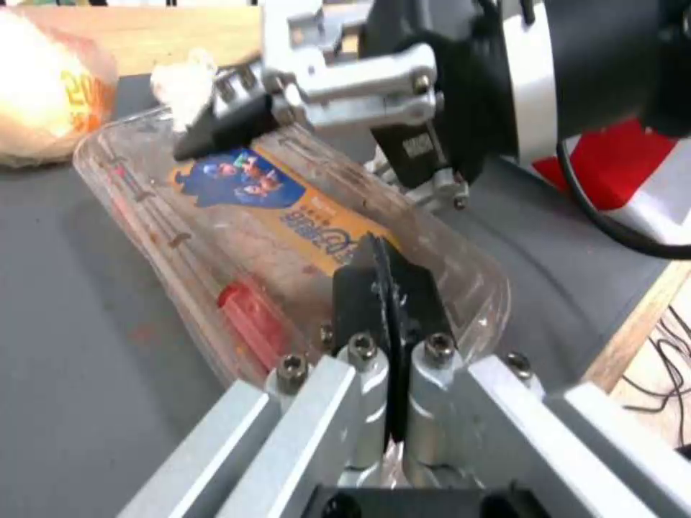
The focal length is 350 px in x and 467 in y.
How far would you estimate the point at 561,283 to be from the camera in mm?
208

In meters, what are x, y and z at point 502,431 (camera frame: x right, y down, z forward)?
(0.033, 0.027, 0.072)

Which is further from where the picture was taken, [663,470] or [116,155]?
[116,155]

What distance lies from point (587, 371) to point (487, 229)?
93mm

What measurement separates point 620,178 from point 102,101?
1.201 feet

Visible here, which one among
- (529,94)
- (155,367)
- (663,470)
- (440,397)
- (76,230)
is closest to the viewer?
(663,470)

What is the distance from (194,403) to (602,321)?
0.21 m

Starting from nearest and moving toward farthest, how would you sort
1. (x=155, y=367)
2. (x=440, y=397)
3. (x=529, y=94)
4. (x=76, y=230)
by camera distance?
(x=440, y=397) → (x=529, y=94) → (x=155, y=367) → (x=76, y=230)

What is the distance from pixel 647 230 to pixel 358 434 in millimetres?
258

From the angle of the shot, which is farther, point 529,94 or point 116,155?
point 116,155

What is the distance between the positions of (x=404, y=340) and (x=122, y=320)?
5.21 inches

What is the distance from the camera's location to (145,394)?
0.14 meters

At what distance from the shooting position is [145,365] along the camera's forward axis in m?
0.14

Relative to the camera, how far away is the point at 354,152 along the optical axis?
28.8cm

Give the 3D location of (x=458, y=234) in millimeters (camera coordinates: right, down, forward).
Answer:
(74, -12, 225)

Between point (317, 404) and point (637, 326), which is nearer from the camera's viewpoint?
point (317, 404)

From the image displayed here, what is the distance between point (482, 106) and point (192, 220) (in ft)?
0.51

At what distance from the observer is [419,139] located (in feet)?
0.48

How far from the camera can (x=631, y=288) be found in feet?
0.69

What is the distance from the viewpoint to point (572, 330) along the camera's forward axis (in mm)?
185

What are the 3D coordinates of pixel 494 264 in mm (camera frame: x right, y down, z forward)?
(91, 3, 211)

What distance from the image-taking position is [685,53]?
4.36 inches

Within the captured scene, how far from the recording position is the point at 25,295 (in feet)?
0.53
